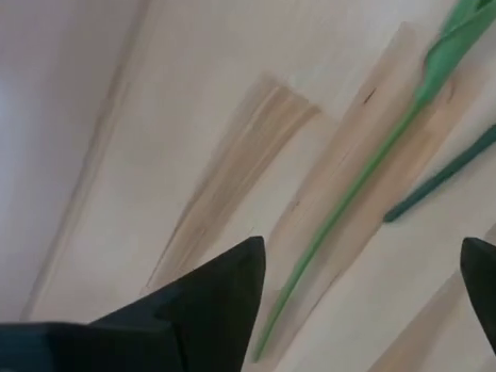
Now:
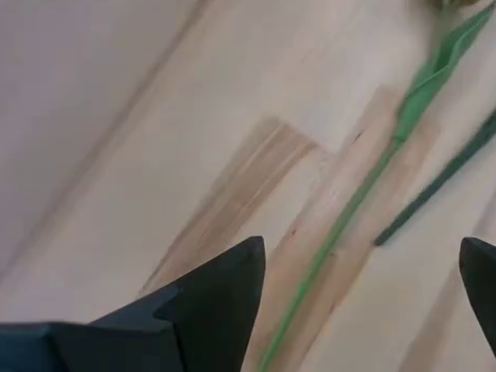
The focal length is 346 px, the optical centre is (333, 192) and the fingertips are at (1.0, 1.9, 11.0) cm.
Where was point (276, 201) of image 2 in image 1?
[277, 173]
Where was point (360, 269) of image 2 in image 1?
[365, 244]
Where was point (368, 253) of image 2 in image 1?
[377, 228]
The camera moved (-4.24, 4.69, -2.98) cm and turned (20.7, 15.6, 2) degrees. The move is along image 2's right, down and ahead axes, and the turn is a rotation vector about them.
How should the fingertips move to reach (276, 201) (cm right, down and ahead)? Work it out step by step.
Same point in image 1: (277, 173)
Lens distortion: small
Without the rotation = (277, 173) rotated by (-20.7, -15.6, -2) degrees = (168, 311)
Parallax in y = 311 - 201 = 110 px
Pixels from centre = 311 - 192 = 119 px
Depth = (focal length * move down - pixels from centre * move ahead) / parallax = (346 * 4.69 - 119 * (-2.98)) / 110 = (1622.74 - (-354.62)) / 110 = 1977.36 / 110 = 18.0 cm
Right of the camera = (x - centre x) * depth / focal length = (276 - 333) * 18.0 / 346 = -3.0 cm
Down from the camera = (y - centre y) * depth / focal length = (201 - 192) * 18.0 / 346 = 0.5 cm
Offset = (right, down, depth) - fingertips = (-3.0, 0.5, 18.0) - (1.0, 1.9, 11.0) = (-4.0, -1.4, 7.0) cm
Is that point where the fingertips would close? no
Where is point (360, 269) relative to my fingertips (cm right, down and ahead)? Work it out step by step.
Same point in image 1: (365, 244)
Lens distortion: small
Without the rotation = (365, 244) rotated by (-20.7, -15.6, -2) degrees = (271, 389)
Parallax in y = 389 - 269 = 120 px
Pixels from centre = 389 - 192 = 197 px
Depth = (focal length * move down - pixels from centre * move ahead) / parallax = (346 * 4.69 - 197 * (-2.98)) / 120 = (1622.74 - (-587.06)) / 120 = 2209.8 / 120 = 18.4 cm
Right of the camera = (x - centre x) * depth / focal length = (360 - 333) * 18.4 / 346 = 1.4 cm
Down from the camera = (y - centre y) * depth / focal length = (269 - 192) * 18.4 / 346 = 4.1 cm
Offset = (right, down, depth) - fingertips = (1.4, 4.1, 18.4) - (1.0, 1.9, 11.0) = (0.4, 2.2, 7.4) cm
Is that point where the fingertips would close? no
